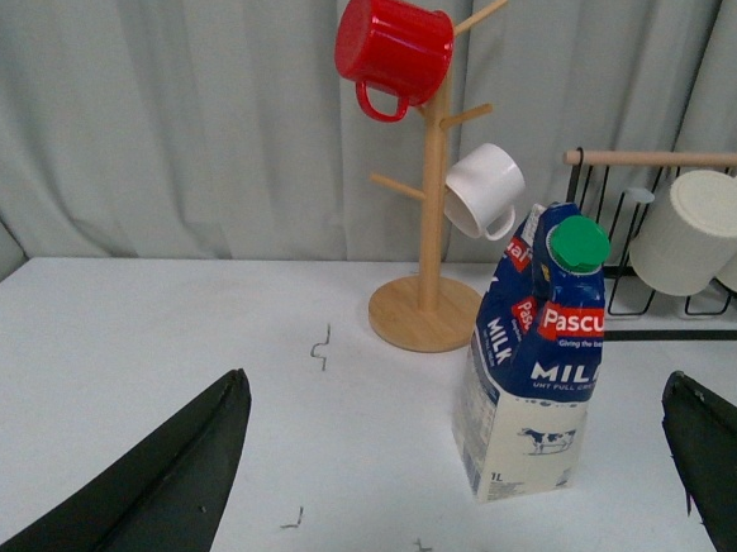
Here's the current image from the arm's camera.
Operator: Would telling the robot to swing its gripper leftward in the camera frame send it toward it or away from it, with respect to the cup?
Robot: Away from it.
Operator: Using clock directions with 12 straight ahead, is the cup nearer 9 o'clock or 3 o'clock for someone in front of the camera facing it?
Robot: 9 o'clock.
